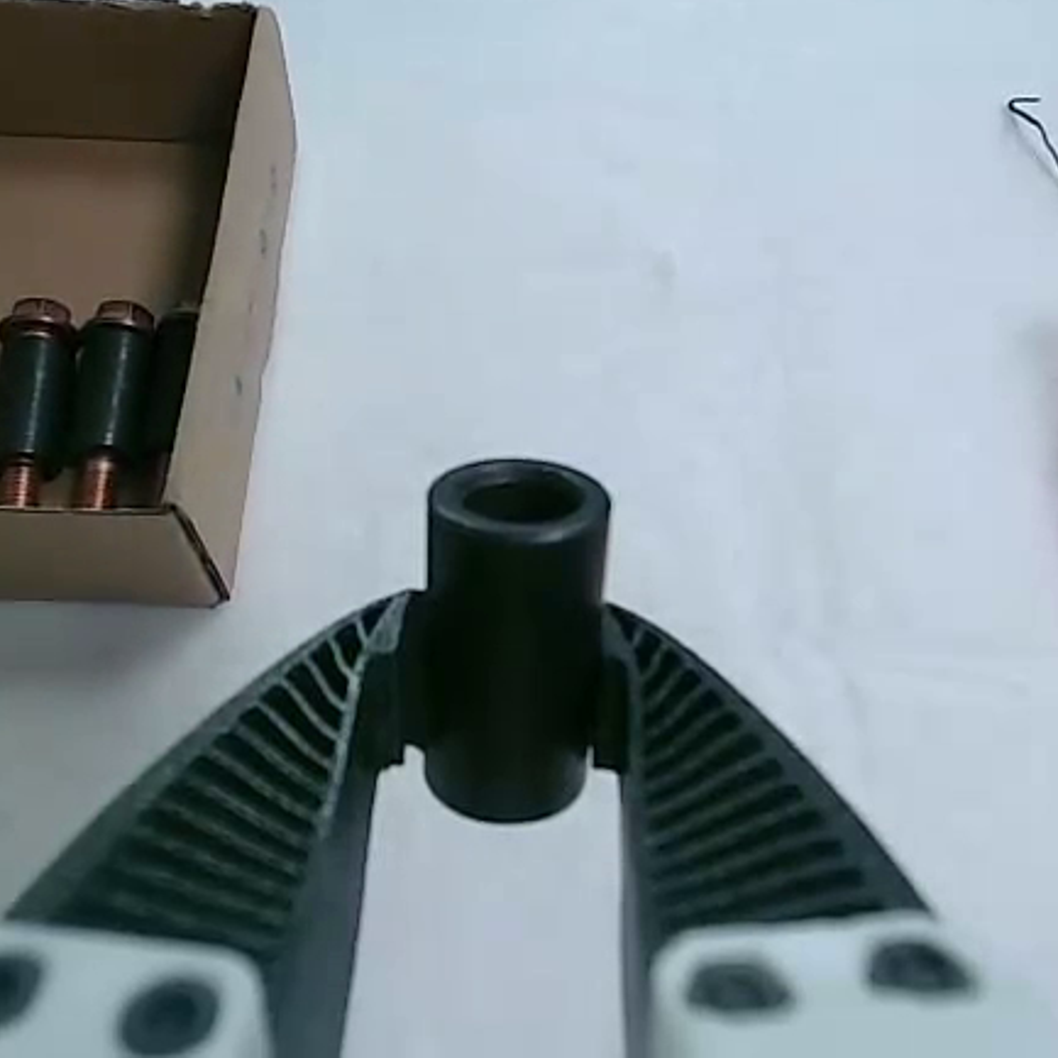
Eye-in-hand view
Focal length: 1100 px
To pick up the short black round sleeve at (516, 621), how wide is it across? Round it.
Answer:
2cm
